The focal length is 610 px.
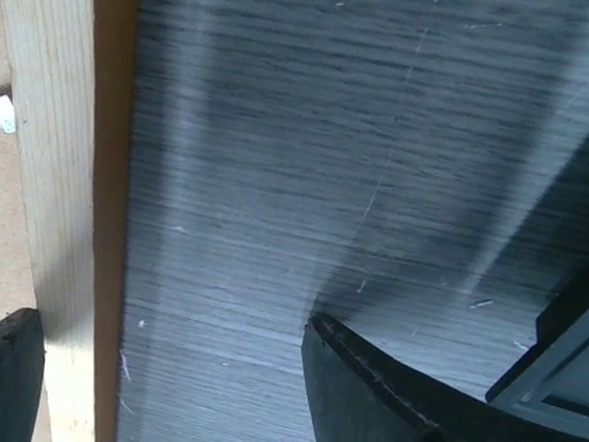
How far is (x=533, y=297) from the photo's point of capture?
135mm

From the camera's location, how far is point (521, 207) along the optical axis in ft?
0.395

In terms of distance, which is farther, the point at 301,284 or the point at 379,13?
the point at 301,284

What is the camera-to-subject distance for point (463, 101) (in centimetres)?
10.7

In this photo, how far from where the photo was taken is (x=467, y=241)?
0.418 feet

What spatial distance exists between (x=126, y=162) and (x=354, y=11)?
2.11 inches

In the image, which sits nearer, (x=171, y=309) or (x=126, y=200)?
(x=126, y=200)

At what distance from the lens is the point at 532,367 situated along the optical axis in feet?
0.383

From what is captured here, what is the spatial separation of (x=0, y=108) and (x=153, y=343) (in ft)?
0.275

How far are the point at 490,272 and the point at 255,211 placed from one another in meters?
0.050

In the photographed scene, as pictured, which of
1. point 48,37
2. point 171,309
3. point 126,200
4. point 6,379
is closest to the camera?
point 48,37

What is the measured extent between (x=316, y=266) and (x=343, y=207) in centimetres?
1.8

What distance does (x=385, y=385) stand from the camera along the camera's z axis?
0.323 feet

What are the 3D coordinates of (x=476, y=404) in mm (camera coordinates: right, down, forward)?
(26, 27, 94)

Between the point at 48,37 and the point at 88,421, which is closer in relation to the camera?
the point at 48,37

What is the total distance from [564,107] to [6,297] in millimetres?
134

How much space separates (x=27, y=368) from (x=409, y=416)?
0.082m

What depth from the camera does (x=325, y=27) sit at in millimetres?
101

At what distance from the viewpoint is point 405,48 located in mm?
102

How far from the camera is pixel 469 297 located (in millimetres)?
138

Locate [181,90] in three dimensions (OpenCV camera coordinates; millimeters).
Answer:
(-21, -24, 112)

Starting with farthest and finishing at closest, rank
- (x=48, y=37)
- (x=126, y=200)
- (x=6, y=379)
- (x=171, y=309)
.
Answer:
(x=171, y=309)
(x=126, y=200)
(x=6, y=379)
(x=48, y=37)

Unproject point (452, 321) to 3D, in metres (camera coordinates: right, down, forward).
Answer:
(0.035, 0.023, 0.144)
